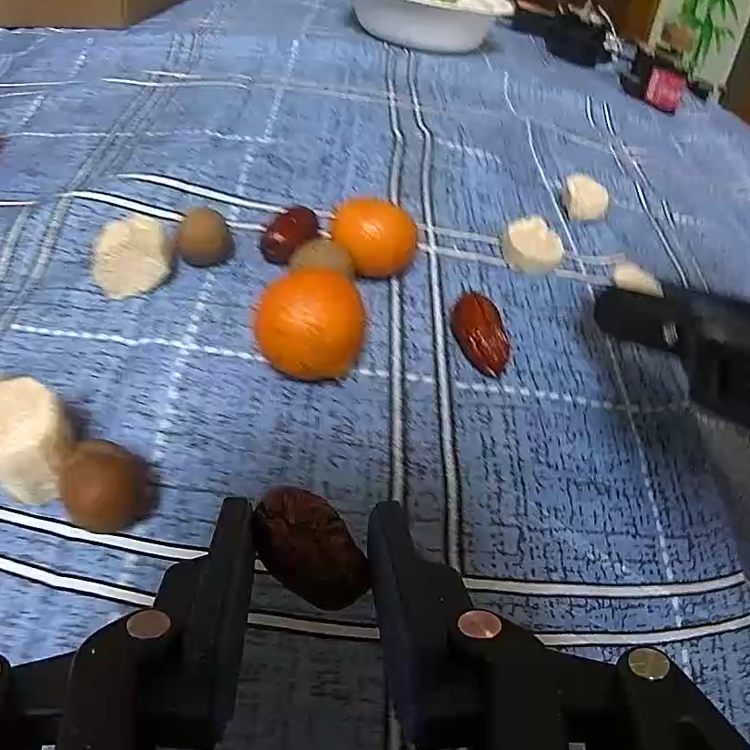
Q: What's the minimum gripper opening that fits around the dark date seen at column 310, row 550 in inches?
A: 0.8
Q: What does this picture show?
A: It shows a black gripper holding a dark date over a cloth-covered surface scattered with small fruits and other round and pale pieces.
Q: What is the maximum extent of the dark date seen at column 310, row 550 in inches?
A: 1.2
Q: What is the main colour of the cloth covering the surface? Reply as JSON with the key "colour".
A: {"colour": "blue"}
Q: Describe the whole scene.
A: A black gripper holds a dark, wrinkled date above a patterned cloth with pale stripes. Spread across the cloth are two orange citrus fruits, more reddish dates, round brown items and pale, cream-coloured chunks, with another black gripper reaching in from the right. A white container and some other clutter sit towards the back.
